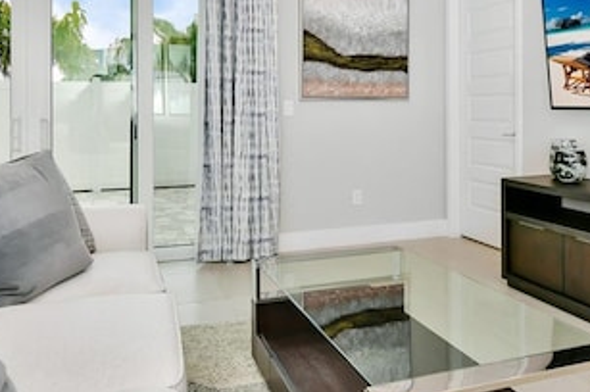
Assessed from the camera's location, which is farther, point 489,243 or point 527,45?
point 489,243

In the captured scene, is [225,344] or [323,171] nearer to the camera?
[225,344]

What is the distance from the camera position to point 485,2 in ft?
13.4

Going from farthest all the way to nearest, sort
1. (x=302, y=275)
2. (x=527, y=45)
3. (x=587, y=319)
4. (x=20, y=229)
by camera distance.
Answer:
(x=527, y=45), (x=587, y=319), (x=302, y=275), (x=20, y=229)

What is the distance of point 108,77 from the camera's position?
3.82 meters

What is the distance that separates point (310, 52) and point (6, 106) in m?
2.10

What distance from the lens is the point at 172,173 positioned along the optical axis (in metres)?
4.17

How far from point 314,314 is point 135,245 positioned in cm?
102

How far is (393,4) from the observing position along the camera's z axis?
14.1ft

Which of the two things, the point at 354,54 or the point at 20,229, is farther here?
the point at 354,54

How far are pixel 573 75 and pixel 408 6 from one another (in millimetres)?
1578

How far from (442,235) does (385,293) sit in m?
2.48

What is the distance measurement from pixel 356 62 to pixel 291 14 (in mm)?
637

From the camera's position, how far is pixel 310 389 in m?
1.89

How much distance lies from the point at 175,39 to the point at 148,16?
25 cm

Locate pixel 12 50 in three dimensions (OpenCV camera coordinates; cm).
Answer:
(-181, -94, 357)

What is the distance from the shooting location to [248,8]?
3.83 meters

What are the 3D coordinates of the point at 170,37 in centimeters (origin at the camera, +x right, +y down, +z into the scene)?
(-89, -114, 394)

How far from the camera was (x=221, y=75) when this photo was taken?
152 inches

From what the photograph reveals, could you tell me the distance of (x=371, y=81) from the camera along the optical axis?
4352 millimetres

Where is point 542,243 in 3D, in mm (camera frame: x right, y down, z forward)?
(1360, 244, 3122)

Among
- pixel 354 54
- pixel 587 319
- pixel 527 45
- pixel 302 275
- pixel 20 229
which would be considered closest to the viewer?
pixel 20 229

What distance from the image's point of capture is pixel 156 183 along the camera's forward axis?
4146 millimetres
